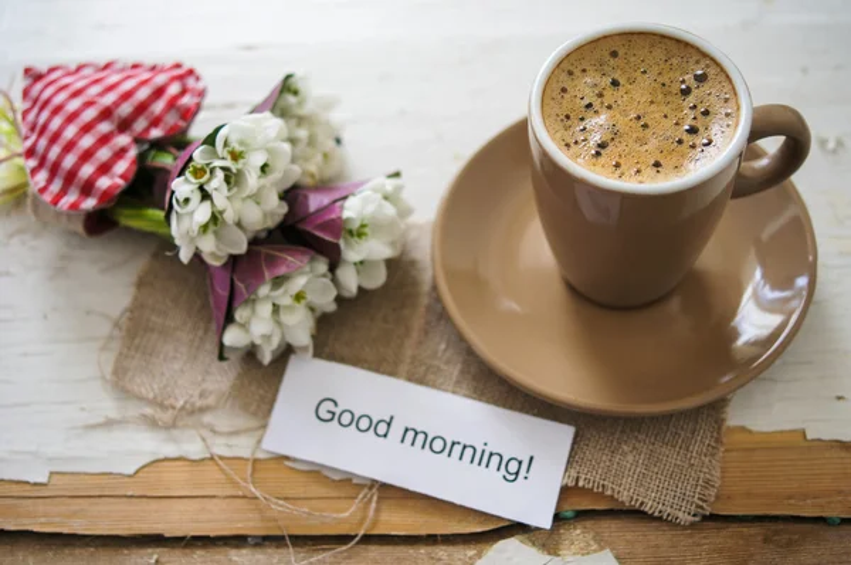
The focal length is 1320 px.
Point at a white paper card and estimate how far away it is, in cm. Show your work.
Position in the image: (421, 439)
Edge pixels: (277, 402), (560, 479)
Apparent size = sqrt((560 - 277)**2 + (479 - 402)**2) = 293 px
Real size ~ 9.6 cm
Depth = focal length * real size / apparent size = 1320 * 9.6 / 293 = 43.2 cm
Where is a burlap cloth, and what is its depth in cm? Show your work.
Position in the image: (421, 358)
Edge pixels: (128, 311), (719, 456)
Apparent size = sqrt((719 - 128)**2 + (456 - 311)**2) = 609 px
Real size ~ 20.8 cm
Depth = focal length * real size / apparent size = 1320 * 20.8 / 609 = 45.1 cm
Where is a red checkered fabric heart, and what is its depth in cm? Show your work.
Position in the image: (99, 125)
Edge pixels: (27, 169), (193, 70)
Apparent size = sqrt((193 - 27)**2 + (169 - 70)**2) = 193 px
Real size ~ 6.7 cm
Depth = focal length * real size / apparent size = 1320 * 6.7 / 193 = 45.8 cm
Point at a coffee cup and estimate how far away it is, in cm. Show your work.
Position in the image: (640, 189)
Edge pixels: (566, 280), (719, 53)
Apparent size = sqrt((719 - 566)**2 + (280 - 53)**2) = 274 px
Real size ~ 8.1 cm
Depth = focal length * real size / apparent size = 1320 * 8.1 / 274 = 39.0 cm
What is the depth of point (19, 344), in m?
0.47
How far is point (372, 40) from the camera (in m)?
0.51
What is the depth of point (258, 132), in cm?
41.8
